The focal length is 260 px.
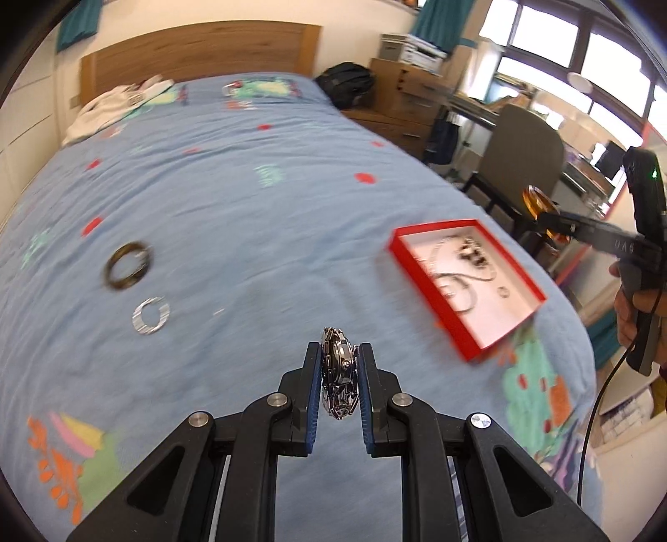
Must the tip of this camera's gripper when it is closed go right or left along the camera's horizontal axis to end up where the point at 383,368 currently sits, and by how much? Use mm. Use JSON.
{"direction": "right", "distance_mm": 45}

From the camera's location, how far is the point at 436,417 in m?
0.068

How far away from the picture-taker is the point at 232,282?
27.3 cm

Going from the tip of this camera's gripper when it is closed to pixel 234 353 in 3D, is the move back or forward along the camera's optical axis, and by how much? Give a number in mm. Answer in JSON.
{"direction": "forward", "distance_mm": 95}

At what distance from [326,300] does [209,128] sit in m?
0.689

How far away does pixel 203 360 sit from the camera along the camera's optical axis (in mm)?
213

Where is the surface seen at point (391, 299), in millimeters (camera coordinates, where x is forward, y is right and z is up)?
(306, 64, -18)

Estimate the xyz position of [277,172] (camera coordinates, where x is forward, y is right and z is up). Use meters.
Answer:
(0.464, -0.121, 0.220)

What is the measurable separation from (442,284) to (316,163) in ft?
1.232

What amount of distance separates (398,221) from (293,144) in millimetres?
359

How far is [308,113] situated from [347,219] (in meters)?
0.753

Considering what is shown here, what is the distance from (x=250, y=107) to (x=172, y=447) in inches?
42.96

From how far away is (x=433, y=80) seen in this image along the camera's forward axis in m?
1.257

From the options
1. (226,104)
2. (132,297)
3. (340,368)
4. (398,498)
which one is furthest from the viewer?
(226,104)

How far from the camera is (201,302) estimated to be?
24.9 centimetres

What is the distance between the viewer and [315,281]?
298 mm

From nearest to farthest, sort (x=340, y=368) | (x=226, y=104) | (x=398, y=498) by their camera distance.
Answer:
(x=340, y=368) → (x=398, y=498) → (x=226, y=104)

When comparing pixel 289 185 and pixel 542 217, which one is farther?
pixel 289 185

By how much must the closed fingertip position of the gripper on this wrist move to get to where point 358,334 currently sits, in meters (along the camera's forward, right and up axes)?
(0.134, 0.021, -0.018)

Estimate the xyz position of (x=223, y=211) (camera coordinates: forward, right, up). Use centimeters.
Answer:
(34.9, -17.4, 11.0)

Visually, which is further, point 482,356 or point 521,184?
point 521,184

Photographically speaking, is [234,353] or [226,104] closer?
[234,353]

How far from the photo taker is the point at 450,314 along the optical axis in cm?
28.4

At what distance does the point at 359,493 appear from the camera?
0.546 ft

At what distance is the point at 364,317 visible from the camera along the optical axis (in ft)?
0.918

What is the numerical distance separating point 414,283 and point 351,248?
9.9 centimetres

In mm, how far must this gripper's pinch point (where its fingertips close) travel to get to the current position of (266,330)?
137
